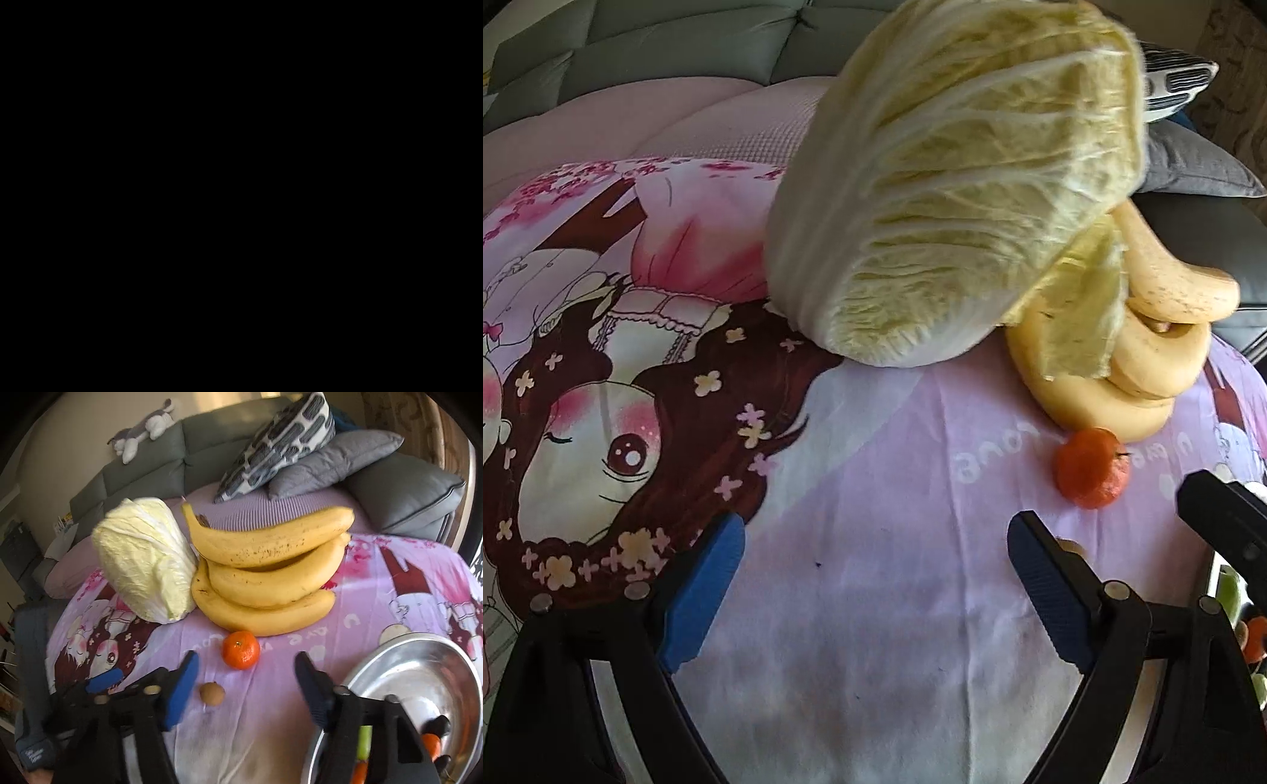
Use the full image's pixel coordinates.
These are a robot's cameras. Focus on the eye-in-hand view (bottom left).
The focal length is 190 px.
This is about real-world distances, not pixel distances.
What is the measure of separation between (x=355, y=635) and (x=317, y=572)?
0.277ft

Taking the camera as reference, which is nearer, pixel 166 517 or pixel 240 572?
pixel 166 517

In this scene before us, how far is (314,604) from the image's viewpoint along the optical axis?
0.648 ft

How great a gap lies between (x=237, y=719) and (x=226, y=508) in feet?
1.52

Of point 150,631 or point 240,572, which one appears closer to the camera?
point 240,572

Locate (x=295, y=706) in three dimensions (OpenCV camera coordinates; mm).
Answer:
(48, 96, 153)

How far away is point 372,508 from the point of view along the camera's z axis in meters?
0.30

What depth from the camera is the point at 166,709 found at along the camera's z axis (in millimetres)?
65

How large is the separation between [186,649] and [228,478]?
45.6 centimetres

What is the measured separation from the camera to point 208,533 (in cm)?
16.9

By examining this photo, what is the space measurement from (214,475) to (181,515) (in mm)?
446

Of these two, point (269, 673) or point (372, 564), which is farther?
point (372, 564)

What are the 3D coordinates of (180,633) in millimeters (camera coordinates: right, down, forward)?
(-86, 38, 233)

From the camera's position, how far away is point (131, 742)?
148mm

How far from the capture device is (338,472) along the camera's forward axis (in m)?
0.32

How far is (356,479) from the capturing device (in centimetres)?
33.3

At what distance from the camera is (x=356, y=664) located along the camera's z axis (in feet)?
0.52
